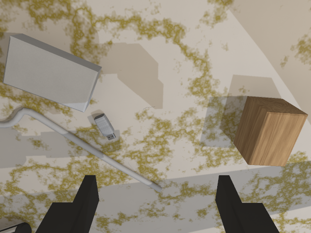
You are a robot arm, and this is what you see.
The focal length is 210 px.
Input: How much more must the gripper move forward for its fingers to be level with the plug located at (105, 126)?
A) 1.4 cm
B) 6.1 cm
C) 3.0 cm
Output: B
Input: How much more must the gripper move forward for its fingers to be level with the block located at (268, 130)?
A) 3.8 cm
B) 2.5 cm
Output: A
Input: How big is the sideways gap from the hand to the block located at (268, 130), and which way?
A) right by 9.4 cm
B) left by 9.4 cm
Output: A
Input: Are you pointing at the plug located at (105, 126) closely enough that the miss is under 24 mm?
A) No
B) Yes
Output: A
